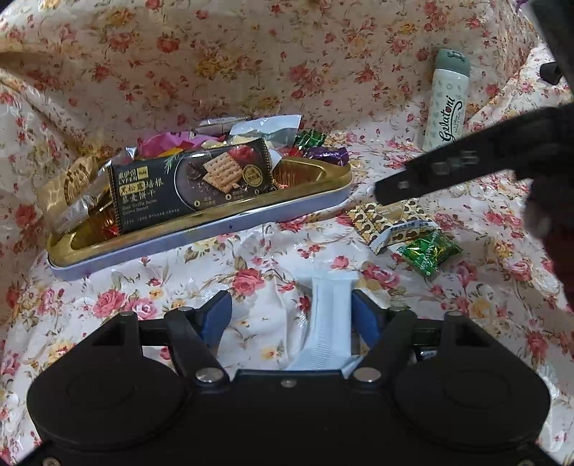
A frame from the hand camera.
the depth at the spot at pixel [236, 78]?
The camera is 301 mm from the spot at pixel [236, 78].
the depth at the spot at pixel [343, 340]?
The camera is 122 mm from the spot at pixel [343, 340].
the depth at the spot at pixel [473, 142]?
The camera is 90 mm from the spot at pixel [473, 142].
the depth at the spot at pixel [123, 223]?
The camera is 178 mm from the spot at pixel [123, 223].
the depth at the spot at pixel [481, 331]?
The camera is 66 mm from the spot at pixel [481, 331].
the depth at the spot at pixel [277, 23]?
The camera is 248 mm from the spot at pixel [277, 23].
